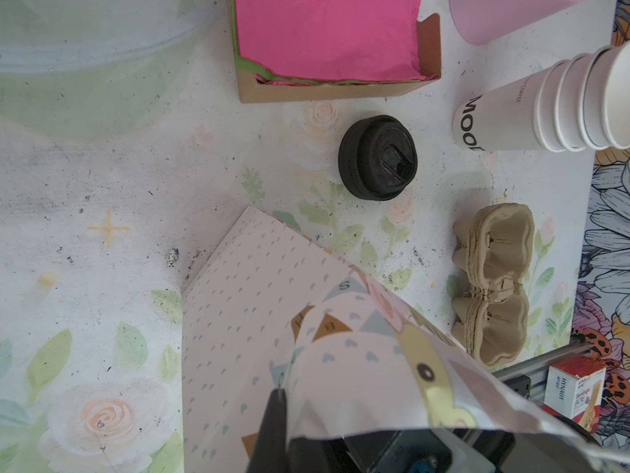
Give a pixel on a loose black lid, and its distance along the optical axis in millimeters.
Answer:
(377, 165), 334 millimeters

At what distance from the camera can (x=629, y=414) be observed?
662mm

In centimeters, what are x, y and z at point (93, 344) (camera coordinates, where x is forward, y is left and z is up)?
(25.8, 20.5, -9.3)

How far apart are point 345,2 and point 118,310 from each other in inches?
13.61

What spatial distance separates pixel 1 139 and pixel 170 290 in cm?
17.2

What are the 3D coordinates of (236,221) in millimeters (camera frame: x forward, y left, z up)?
(306, 83, 15)

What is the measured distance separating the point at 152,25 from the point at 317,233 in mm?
244

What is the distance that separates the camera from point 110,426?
274mm

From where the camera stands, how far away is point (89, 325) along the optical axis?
0.255 m

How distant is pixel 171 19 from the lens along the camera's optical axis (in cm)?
25.7

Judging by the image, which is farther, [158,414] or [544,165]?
[544,165]

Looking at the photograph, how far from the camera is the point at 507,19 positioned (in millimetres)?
376

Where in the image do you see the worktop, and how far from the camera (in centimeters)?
(11, 188), 21.8 centimeters

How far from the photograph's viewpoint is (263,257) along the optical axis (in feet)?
0.692

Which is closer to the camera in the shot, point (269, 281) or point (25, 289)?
point (269, 281)

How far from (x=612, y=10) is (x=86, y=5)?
31.46 inches

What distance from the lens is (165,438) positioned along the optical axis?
0.985ft

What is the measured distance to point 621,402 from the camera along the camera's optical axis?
671 millimetres

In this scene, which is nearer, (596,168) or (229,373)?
(229,373)
